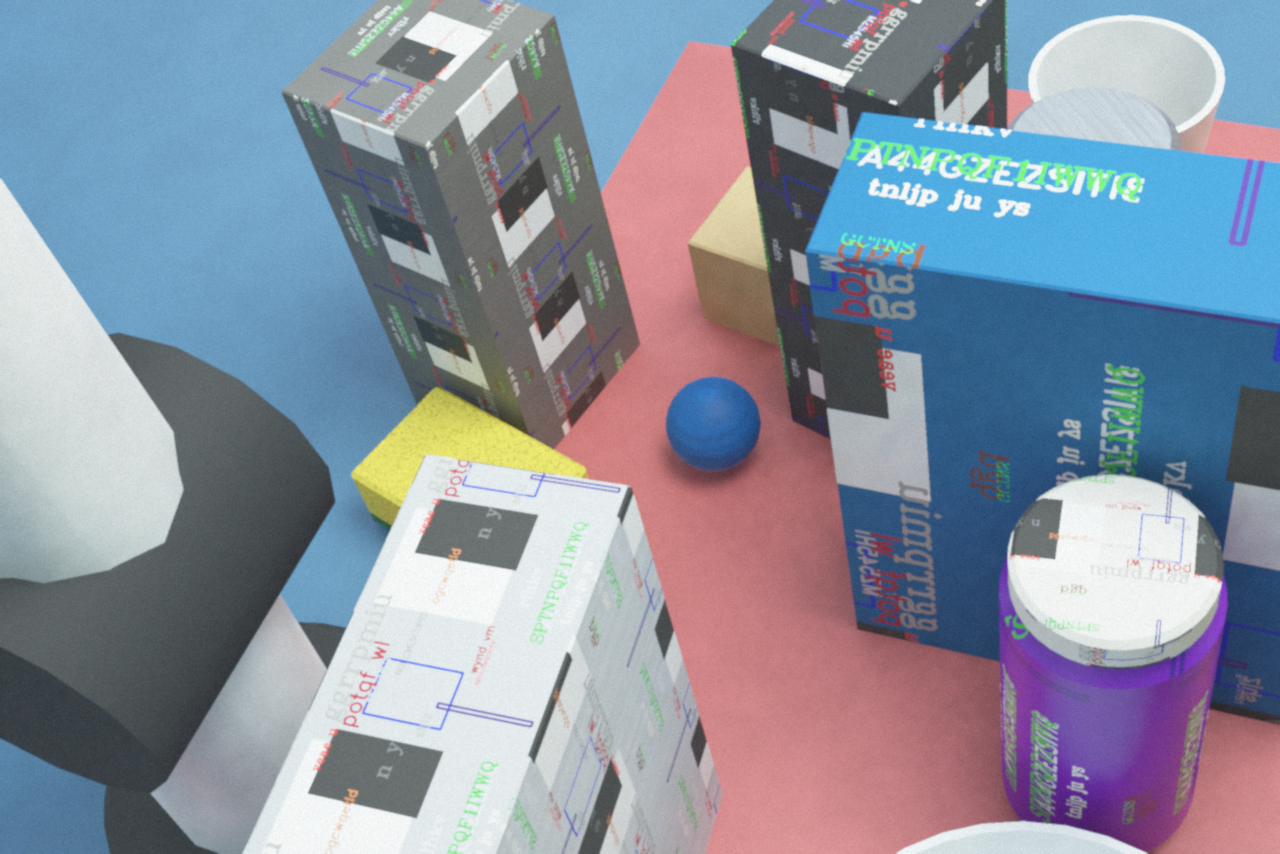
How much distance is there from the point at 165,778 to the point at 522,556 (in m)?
0.130

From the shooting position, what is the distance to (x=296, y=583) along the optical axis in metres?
0.738

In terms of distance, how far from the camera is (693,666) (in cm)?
67.9

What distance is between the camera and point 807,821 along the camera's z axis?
631 millimetres

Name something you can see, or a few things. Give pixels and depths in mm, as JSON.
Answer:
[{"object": "ball", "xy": [713, 424], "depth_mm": 706}, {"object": "jar", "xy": [1108, 657], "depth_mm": 496}]

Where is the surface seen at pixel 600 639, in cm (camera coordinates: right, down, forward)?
(-1.1, 5.9, 48.2)

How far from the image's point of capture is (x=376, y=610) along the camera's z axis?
0.478 meters

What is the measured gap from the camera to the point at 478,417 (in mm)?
730

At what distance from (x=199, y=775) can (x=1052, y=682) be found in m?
0.277

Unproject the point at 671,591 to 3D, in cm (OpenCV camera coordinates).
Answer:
(1.3, 6.7, 70.2)

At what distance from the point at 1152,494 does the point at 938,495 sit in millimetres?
84

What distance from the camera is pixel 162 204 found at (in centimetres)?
90.3

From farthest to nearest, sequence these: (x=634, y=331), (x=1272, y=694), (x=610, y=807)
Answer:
(x=634, y=331), (x=1272, y=694), (x=610, y=807)

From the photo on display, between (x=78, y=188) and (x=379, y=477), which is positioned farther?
(x=78, y=188)

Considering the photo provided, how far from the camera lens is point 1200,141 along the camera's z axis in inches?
27.77

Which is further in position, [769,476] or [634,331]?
[634,331]

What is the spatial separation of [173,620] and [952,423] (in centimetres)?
24.5

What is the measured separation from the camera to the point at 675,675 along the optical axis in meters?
0.560
